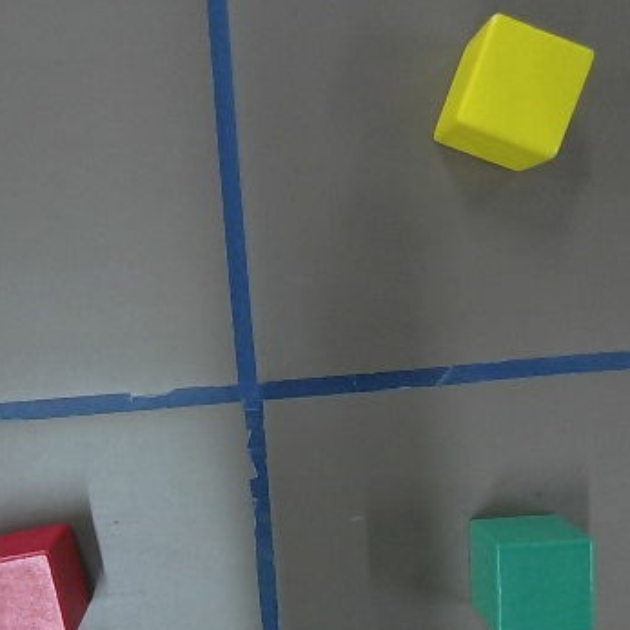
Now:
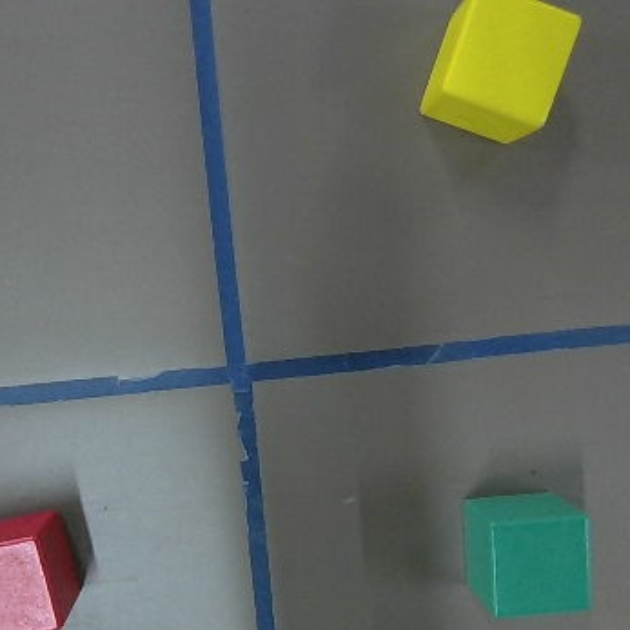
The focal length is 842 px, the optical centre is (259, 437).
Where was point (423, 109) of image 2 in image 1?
[437, 137]
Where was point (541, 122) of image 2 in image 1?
[553, 152]
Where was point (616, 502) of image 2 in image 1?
[620, 525]
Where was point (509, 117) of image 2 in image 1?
[521, 146]
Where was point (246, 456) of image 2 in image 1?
[255, 474]
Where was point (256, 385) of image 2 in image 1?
[267, 404]
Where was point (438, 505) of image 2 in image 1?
[444, 525]
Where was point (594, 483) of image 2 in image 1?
[599, 506]
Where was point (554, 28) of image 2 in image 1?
[567, 60]
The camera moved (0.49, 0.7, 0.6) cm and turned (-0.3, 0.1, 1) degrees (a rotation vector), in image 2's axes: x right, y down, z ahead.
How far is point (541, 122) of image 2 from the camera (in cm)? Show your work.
In image 1: (553, 152)
Lens distortion: small
With the camera's turn undone = (553, 152) rotated by (0.3, -0.1, -1) degrees = (547, 142)
Shift in y = 142 - 122 = 20 px
Pixels from centre = 142 - 437 = -295 px
Depth = (focal length · move down - pixels from centre · move ahead) / shift = (842 · 0.7 - (-295) · 0.6) / 20 = (589.4 - (-177)) / 20 = 766.4 / 20 = 38.3 cm
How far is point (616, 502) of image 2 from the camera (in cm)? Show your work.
In image 1: (620, 525)
Lens distortion: small
With the camera's turn undone = (620, 525) rotated by (0.3, -0.1, -1) degrees = (620, 514)
Shift in y = 514 - 502 = 12 px
Pixels from centre = 514 - 437 = 77 px
Depth = (focal length · move down - pixels from centre · move ahead) / shift = (842 · 0.7 - 77 · 0.6) / 12 = (589.4 - 46.2) / 12 = 543.2 / 12 = 45.3 cm
